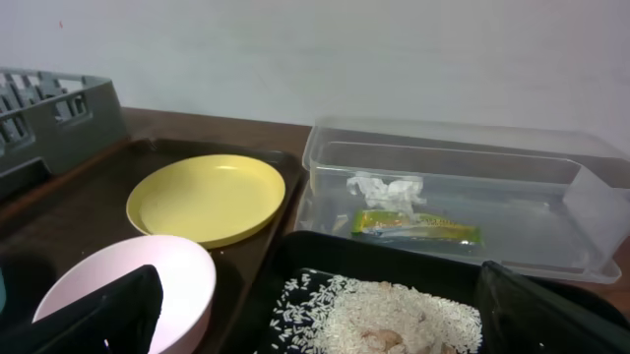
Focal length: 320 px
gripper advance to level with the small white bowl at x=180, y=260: 14 cm.
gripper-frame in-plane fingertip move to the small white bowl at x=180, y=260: Left by 11 cm, then down by 11 cm.
